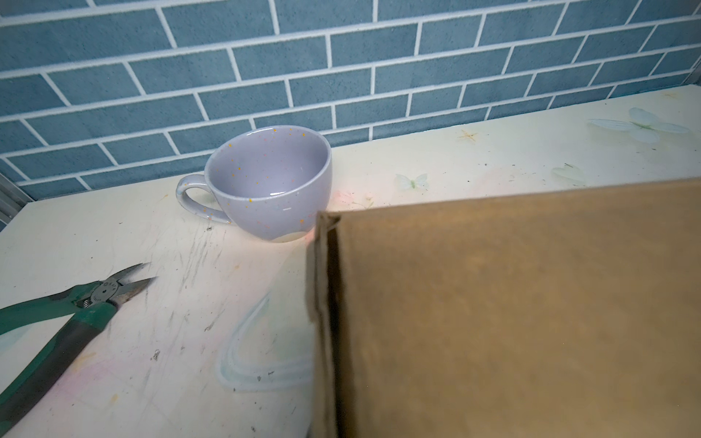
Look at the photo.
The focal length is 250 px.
Estimate the camera's range to pixel (615, 20). A rough figure will do. 38 cm
Estimate, in the real 3D scene, the distance from the lilac cup @ (269, 182) to pixel (491, 159). A rough figure will do. 30 cm
Compute the depth of pixel (381, 84) in camera coordinates. A rough figure will do. 38 cm
Find the depth of the lilac cup @ (269, 182). A rough figure will do. 30 cm
How far from the camera would you say pixel (491, 159) is? A rough figure will do. 34 cm
Tell me the distance from the viewpoint to pixel (220, 57). A rough figure will do. 32 cm
What is the Euclidean distance between pixel (220, 57) and pixel (360, 32)? A rough figure will do. 18 cm
From the camera's point of view, is pixel (222, 206) more than 12 cm away? Yes
